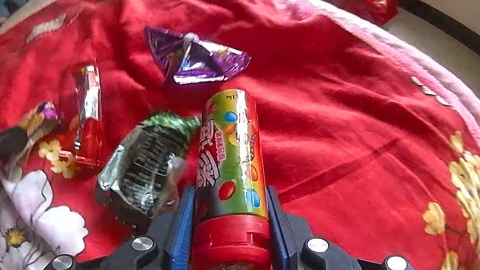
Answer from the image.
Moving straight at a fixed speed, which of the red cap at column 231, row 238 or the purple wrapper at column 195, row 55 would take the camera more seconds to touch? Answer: the purple wrapper
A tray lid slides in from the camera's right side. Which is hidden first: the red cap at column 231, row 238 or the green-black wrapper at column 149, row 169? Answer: the red cap
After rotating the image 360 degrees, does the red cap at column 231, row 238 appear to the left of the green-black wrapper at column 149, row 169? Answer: no
